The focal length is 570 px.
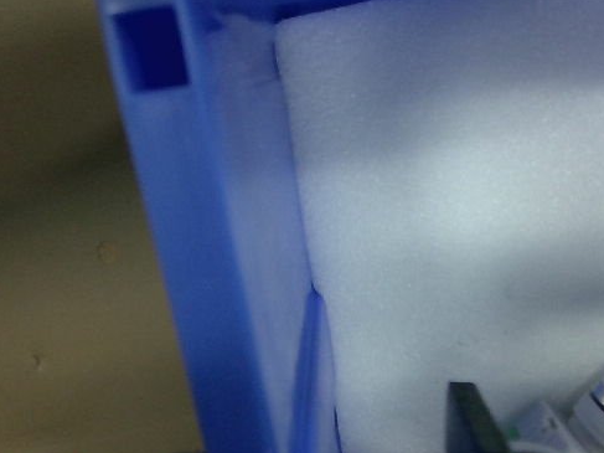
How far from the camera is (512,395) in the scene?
0.711 feet

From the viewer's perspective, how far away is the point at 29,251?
226 millimetres

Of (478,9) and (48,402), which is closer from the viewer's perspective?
(478,9)

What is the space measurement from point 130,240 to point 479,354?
5.52 inches

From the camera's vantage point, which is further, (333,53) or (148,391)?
(148,391)

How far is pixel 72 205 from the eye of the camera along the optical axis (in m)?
0.221

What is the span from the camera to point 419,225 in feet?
0.676

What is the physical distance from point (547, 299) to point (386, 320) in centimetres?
6.0

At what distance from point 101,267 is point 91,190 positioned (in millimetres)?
31

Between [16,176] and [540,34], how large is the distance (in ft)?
0.642

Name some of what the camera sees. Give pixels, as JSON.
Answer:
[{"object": "button box wall", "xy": [212, 305]}]

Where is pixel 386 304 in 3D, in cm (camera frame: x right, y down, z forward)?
(3.2, 2.9, 21.5)

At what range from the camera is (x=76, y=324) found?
23.3 cm

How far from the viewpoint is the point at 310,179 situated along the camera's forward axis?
0.203 m

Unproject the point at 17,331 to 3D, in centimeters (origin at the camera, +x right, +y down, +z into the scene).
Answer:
(-11.5, 4.3, 23.5)

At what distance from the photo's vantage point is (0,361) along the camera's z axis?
23.8cm

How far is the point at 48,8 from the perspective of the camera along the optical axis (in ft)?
0.683
